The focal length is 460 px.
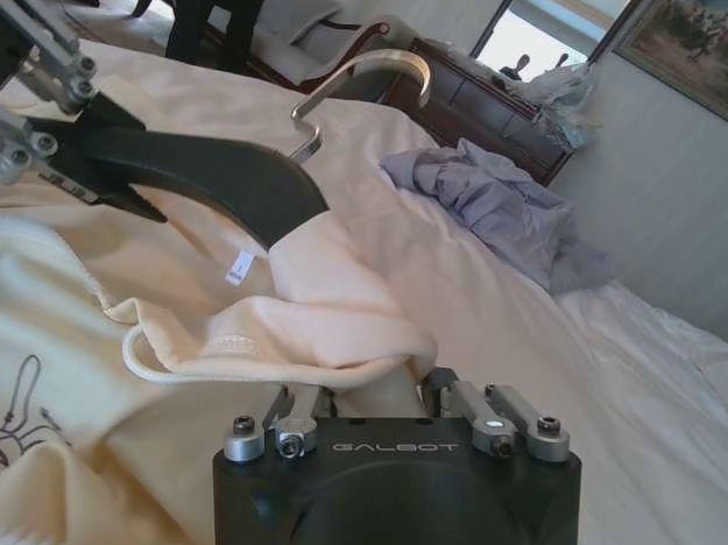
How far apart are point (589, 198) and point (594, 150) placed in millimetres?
302

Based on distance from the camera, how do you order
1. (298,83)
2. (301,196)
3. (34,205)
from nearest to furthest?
(301,196)
(34,205)
(298,83)

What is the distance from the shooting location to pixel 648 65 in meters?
2.69

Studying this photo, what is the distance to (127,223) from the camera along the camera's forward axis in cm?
30.4

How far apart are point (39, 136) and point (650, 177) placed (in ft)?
10.79

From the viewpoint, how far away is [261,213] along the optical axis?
204 mm

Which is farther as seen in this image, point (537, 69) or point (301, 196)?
point (537, 69)

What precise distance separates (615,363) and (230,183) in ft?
2.15

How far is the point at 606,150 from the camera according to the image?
9.461ft

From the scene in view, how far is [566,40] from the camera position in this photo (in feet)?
9.17

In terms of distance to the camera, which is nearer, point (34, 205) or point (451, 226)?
point (34, 205)

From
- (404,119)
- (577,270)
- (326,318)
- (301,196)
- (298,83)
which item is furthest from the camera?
(298,83)

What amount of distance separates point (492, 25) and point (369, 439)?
10.945ft

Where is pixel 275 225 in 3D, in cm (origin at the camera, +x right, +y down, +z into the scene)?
(-3.9, -2.1, 20.3)

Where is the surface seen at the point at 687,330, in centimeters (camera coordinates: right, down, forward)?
(86.4, 15.4, 121.8)

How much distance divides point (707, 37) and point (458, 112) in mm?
1406

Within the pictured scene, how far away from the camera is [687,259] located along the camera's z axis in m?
2.85

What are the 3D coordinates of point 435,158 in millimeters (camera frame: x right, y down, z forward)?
(136, -217, 873)

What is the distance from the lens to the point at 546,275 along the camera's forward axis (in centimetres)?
80.2

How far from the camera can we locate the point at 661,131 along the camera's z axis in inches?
108.06

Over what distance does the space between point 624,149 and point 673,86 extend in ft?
1.34

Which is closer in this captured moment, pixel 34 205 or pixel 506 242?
pixel 34 205

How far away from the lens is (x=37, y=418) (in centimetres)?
19.1
